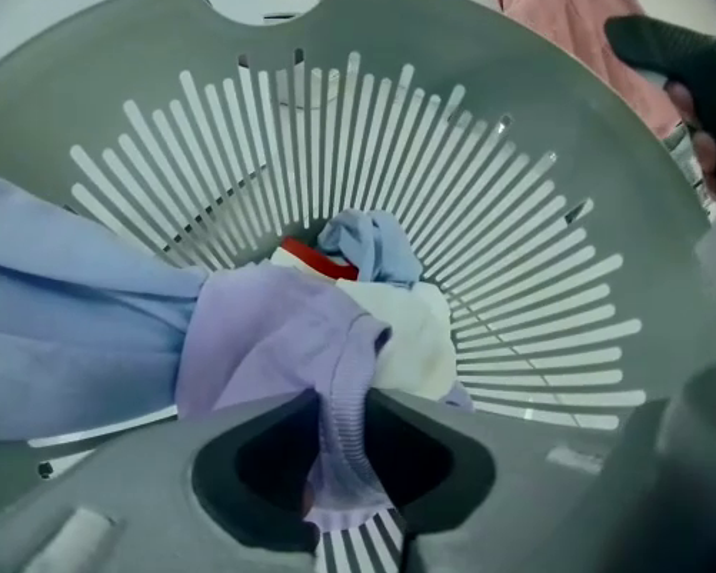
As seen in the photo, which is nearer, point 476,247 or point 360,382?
point 360,382

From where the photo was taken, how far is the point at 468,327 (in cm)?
22.6

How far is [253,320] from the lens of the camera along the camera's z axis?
0.436ft

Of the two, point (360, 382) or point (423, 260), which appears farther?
point (423, 260)

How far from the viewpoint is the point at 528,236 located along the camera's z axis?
0.146m

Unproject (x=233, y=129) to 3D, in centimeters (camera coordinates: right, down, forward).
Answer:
(-9.4, -12.1, 12.7)

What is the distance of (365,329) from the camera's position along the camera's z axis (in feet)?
0.391

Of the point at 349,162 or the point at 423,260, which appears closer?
the point at 349,162

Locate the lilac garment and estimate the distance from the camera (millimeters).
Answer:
(272, 343), 124 millimeters

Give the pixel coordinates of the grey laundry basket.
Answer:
[565, 193]

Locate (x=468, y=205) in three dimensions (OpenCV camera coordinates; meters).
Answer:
(0.100, -0.073, 0.178)

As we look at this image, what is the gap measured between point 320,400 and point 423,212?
0.648 feet

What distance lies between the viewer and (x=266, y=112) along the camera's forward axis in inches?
5.16

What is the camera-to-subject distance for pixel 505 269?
0.174m

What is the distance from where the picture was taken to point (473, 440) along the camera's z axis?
0.187 feet

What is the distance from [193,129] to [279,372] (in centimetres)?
17.3

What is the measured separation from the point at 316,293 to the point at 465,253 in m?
0.158

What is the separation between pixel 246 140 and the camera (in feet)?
0.466

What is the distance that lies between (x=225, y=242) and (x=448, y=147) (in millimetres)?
233
